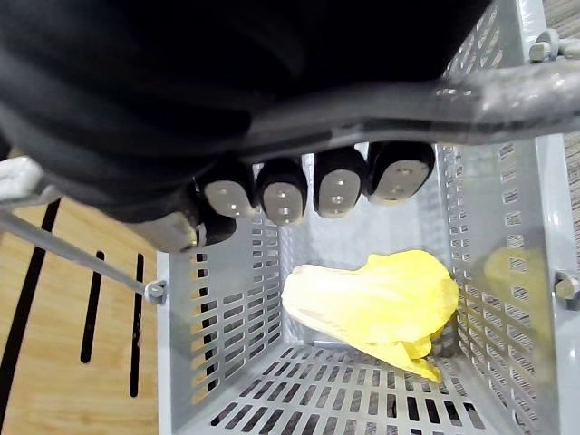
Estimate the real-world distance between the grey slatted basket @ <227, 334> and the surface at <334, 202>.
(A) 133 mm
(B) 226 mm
B
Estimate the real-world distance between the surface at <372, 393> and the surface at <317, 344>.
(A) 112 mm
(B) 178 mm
A
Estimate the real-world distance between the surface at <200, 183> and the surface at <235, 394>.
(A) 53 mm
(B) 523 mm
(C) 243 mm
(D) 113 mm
C
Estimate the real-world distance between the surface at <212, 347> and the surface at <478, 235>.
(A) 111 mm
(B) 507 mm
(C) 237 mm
C
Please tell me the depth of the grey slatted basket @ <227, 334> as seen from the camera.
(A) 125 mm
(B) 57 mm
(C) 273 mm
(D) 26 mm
C
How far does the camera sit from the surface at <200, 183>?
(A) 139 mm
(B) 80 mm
B
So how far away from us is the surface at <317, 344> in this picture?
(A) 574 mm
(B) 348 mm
B
